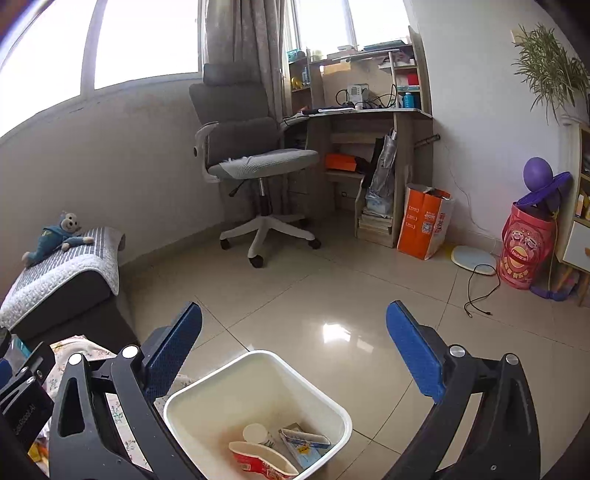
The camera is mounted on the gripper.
how far away is the white cup @ (255, 433) from the camera in this shot
Round it.

34 cm

What's the z-distance of the orange bag @ (424, 222) from the camera? Round it.

93 cm

Is the gap between the camera and the spot at pixel (464, 157) smaller than 44 cm? (Y/N)

N

What's the spatial distance between the office chair @ (254, 163) and the orange bag @ (424, 222)? Round it.

79 cm

The desk @ (369, 122) or the office chair @ (254, 163): which one is nearer the camera?

the office chair

Is the spot at pixel (367, 399) further back in the scene than the spot at pixel (387, 280)? (Y/N)

N

